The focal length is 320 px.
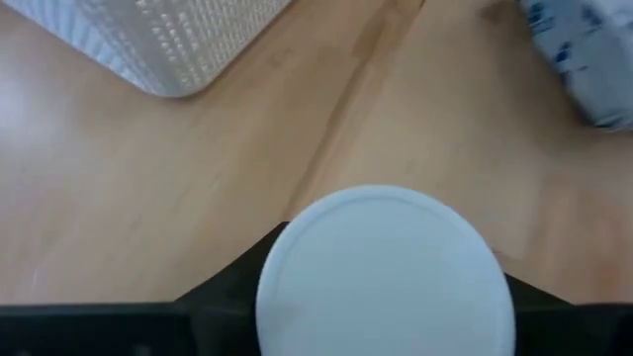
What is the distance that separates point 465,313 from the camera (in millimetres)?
58

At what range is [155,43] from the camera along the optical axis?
0.107 meters

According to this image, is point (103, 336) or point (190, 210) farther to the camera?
point (190, 210)

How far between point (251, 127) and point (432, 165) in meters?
0.090

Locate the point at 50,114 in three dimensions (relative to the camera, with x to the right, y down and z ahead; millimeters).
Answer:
(-127, -32, 150)

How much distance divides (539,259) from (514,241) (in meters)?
0.013

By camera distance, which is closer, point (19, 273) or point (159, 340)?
point (159, 340)

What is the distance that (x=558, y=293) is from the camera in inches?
5.41

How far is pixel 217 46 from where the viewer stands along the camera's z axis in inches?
5.43

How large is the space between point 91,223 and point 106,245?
0.012 m

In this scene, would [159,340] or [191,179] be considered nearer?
[159,340]

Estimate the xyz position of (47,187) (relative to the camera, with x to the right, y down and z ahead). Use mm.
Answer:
(-118, 3, 138)

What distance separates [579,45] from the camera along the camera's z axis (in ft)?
0.484

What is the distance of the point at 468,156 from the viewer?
159 millimetres

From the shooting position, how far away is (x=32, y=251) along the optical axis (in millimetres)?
128

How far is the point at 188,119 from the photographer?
155mm

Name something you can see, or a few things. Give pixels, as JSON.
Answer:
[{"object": "white-capped bottle", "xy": [384, 269]}]

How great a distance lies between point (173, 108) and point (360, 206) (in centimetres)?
12.6
